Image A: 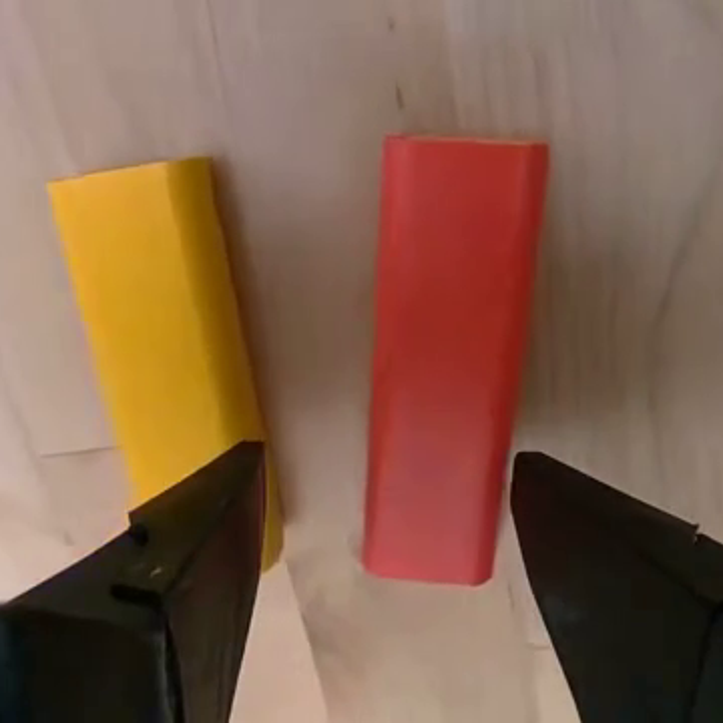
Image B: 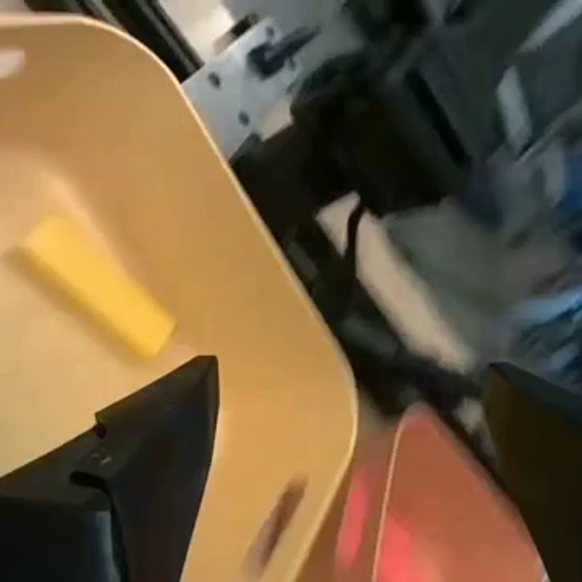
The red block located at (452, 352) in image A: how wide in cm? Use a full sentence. The span of the red block located at (452, 352) in image A from edge to edge is 2.3 centimetres.
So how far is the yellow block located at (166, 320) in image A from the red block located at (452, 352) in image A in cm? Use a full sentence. A straight line from the yellow block located at (166, 320) in image A to the red block located at (452, 352) in image A would be 4.6 centimetres long.
